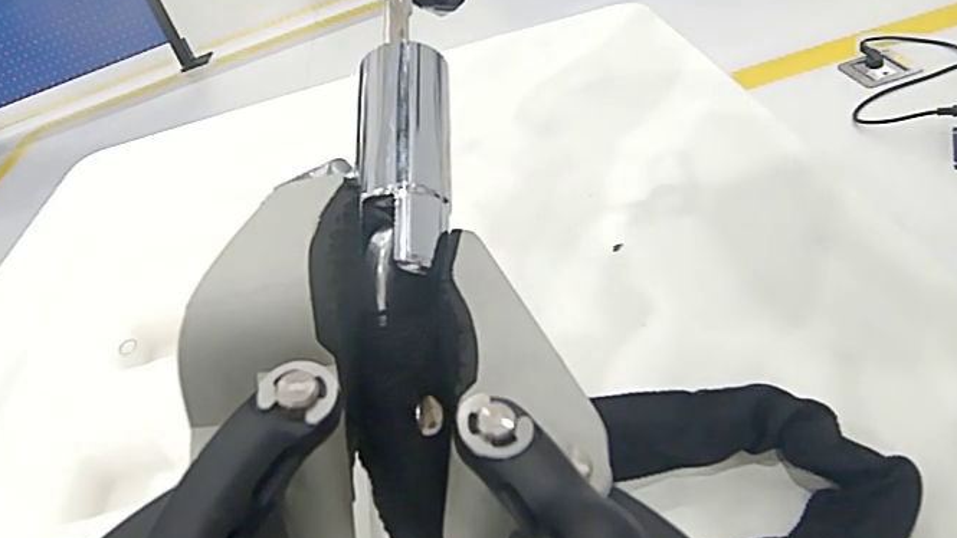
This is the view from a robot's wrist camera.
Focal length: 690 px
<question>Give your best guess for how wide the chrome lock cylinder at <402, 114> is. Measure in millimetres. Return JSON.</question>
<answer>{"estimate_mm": 17}</answer>
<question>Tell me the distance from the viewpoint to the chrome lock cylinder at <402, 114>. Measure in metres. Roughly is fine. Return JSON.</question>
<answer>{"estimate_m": 0.13}</answer>
